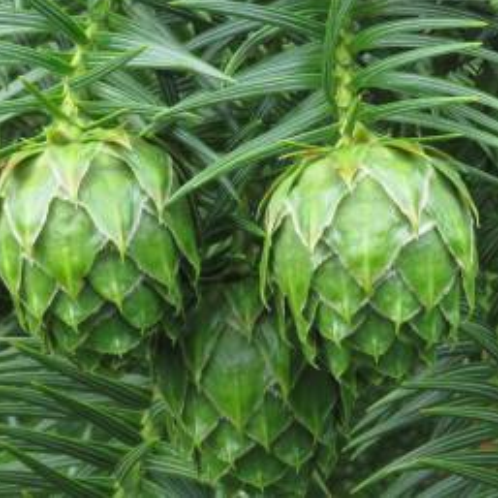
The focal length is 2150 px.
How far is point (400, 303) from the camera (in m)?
0.33
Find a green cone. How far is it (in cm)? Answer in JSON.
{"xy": [371, 254], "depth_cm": 32.4}
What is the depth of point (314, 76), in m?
0.36
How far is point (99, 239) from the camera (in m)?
0.33
